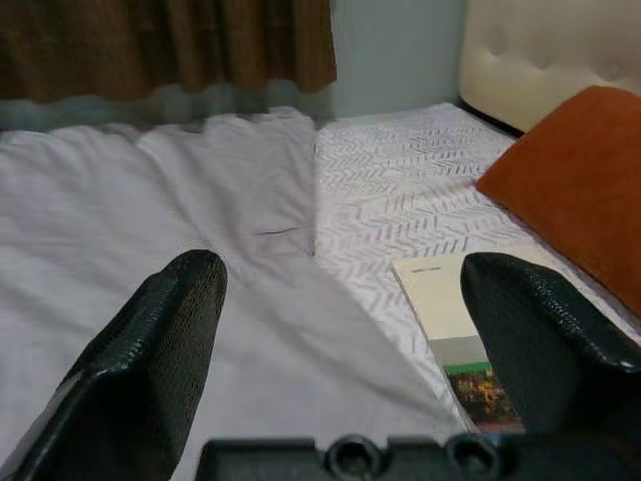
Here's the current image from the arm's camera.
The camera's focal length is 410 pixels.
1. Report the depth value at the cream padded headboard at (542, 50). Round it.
0.78 m
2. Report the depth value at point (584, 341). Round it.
0.06 m
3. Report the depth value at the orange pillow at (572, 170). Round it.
0.55 m
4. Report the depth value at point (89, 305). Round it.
0.47 m
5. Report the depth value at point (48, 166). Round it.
0.81 m
